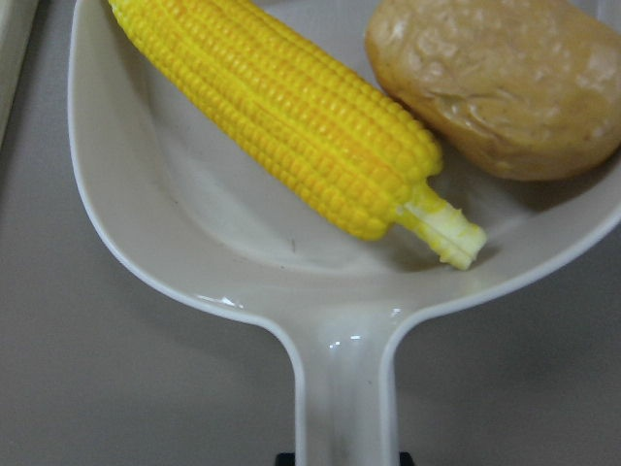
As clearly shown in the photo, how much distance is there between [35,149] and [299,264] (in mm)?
158

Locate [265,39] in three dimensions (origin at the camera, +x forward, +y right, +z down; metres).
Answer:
(0.174, -0.018, -0.076)

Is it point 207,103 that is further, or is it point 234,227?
point 234,227

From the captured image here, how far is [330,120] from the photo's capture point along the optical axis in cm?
16.2

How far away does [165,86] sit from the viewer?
0.723 ft

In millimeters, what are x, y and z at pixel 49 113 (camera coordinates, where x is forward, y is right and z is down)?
(239, -139, -65)

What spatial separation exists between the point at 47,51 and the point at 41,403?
0.607 feet

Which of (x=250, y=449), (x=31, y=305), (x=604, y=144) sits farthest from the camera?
(x=31, y=305)

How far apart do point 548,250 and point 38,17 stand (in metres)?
0.276

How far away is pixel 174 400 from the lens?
0.704ft

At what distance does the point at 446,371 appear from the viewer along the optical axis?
0.631 ft

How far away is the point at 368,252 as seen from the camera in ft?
0.639

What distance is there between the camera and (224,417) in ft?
0.687

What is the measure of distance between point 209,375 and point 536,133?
0.169 meters

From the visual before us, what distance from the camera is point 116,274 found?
0.738ft

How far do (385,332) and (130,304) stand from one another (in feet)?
0.437

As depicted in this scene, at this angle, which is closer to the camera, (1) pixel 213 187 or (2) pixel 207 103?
(2) pixel 207 103

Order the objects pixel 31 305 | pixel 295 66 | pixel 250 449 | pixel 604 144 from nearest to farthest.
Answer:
pixel 604 144 < pixel 295 66 < pixel 250 449 < pixel 31 305

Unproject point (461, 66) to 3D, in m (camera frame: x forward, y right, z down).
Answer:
(0.145, 0.048, -0.055)

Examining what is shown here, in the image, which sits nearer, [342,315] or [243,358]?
[342,315]

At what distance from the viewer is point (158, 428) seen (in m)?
0.215

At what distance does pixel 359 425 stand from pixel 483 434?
0.075 m

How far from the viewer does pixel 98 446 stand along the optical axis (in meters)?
0.220
